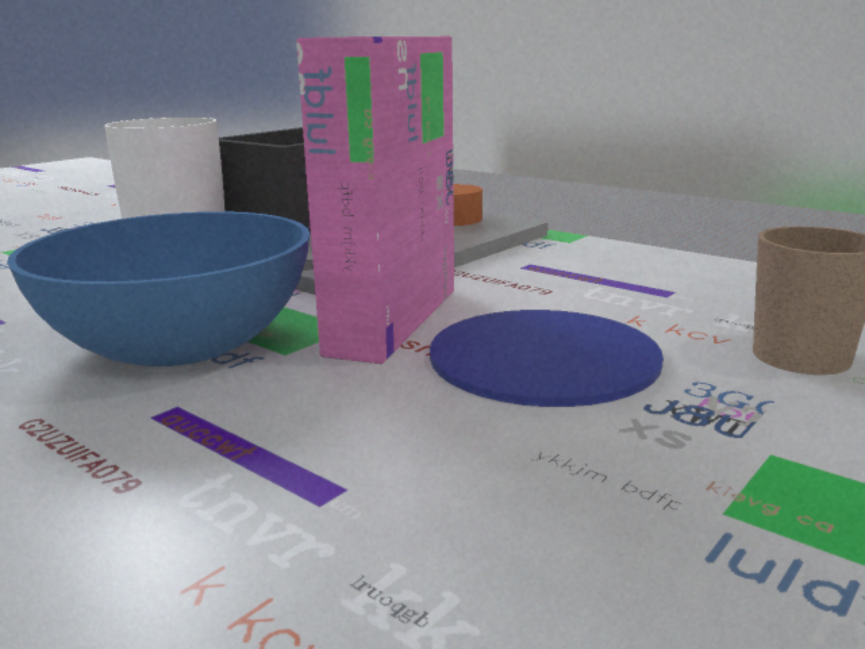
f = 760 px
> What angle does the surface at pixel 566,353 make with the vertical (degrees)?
about 90 deg
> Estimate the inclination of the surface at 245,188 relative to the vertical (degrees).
about 0 deg
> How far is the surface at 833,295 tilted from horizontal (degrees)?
about 85 deg
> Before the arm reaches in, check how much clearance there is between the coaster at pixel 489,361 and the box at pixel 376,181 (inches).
about 0.6 inches
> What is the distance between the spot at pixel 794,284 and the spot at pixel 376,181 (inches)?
about 6.7 inches
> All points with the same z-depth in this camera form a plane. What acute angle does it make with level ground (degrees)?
about 70 deg
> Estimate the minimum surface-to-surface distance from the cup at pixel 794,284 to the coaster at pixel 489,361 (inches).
about 1.6 inches
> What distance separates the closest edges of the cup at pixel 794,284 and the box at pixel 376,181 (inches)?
about 5.8 inches
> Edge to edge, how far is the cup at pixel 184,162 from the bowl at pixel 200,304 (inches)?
about 3.8 inches
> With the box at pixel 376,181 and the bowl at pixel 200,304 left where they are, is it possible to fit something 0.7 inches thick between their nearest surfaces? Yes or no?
no
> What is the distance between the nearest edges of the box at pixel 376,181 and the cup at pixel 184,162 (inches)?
about 6.2 inches
